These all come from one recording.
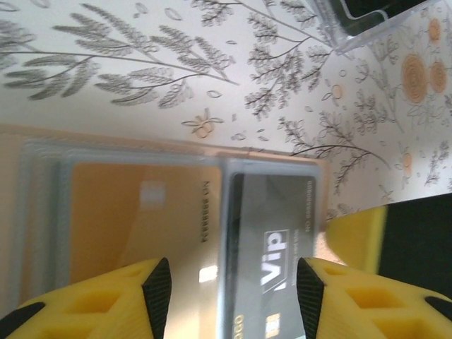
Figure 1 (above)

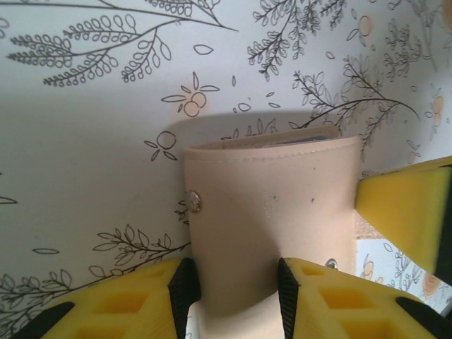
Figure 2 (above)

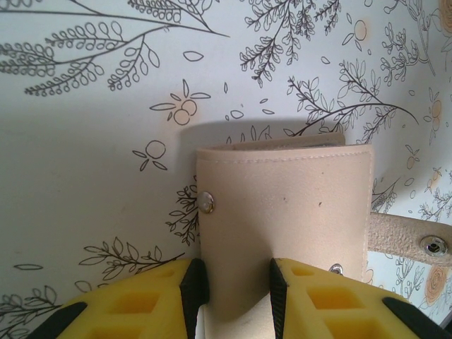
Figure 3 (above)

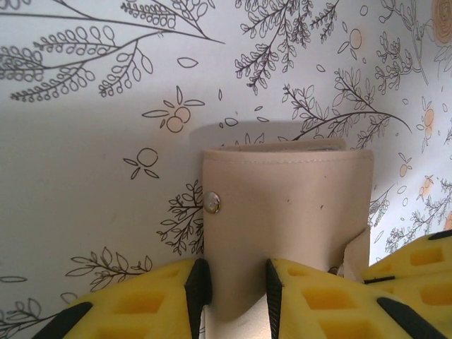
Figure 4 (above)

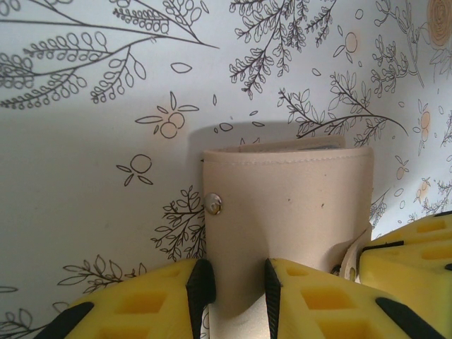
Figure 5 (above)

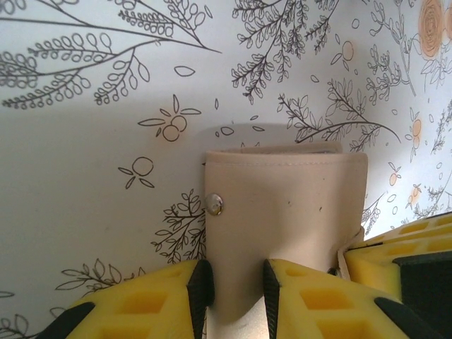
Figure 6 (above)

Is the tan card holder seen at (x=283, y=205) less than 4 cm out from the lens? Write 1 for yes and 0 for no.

0

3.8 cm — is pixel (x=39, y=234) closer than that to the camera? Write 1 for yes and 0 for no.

0

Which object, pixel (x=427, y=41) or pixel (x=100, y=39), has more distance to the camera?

Pixel (x=427, y=41).

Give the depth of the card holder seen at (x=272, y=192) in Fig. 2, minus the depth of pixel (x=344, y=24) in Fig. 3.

-3.2 cm.

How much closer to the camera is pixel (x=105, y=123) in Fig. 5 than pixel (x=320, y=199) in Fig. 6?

2.7 cm.

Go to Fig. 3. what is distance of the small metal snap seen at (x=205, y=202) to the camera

8.5 cm.

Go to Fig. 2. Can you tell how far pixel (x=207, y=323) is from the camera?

9.6 cm.

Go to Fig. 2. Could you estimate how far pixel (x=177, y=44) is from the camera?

8.1 cm.

